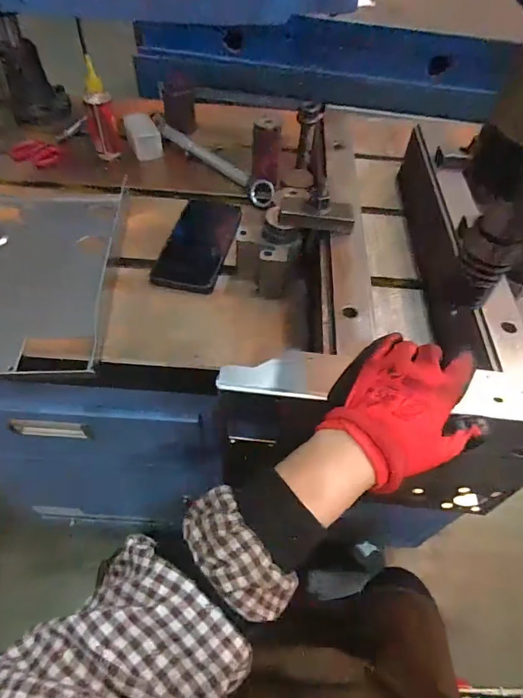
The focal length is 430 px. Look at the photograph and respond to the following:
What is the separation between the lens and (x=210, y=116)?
2.547 ft

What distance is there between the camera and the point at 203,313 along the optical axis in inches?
20.08

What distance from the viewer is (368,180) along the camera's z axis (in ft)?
2.24

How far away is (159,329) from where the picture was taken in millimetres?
497

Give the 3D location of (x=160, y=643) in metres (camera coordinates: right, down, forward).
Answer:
(-0.054, 0.157, 0.231)

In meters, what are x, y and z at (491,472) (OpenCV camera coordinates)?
(0.223, 0.119, 0.414)

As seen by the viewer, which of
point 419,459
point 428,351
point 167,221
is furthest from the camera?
point 167,221

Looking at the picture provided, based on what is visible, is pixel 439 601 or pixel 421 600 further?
pixel 439 601

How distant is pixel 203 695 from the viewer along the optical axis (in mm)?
233

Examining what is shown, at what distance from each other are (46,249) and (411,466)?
561 mm

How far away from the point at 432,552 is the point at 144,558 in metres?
1.04

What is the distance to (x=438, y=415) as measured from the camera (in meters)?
0.31

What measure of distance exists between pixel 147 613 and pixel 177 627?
1.8cm

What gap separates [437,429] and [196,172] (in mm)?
577

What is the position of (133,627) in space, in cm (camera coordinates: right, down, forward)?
(-6.8, 14.8, 23.0)

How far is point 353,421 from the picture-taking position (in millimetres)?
295

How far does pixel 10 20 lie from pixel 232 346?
679mm

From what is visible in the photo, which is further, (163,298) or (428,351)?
(163,298)

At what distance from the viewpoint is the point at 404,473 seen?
0.954 ft

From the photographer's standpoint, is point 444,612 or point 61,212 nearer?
point 61,212

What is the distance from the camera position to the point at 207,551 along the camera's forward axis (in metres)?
0.26

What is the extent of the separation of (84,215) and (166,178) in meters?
0.16

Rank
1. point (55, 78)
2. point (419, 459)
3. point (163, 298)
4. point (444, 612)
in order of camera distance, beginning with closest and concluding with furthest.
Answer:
point (419, 459) → point (163, 298) → point (55, 78) → point (444, 612)
